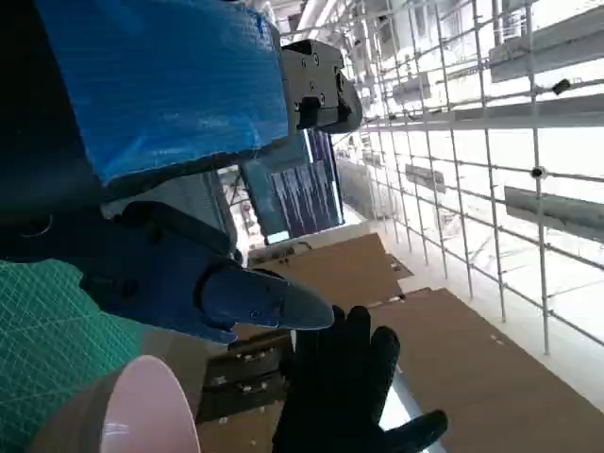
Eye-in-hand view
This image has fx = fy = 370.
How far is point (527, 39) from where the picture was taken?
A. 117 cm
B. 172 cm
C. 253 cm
C
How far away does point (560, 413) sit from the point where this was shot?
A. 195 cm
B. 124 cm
A
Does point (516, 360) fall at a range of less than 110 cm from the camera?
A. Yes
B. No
B
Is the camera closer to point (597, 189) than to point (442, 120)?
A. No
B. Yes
B
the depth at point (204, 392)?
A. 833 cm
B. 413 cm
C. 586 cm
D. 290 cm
D
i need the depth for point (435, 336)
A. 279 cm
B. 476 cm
A
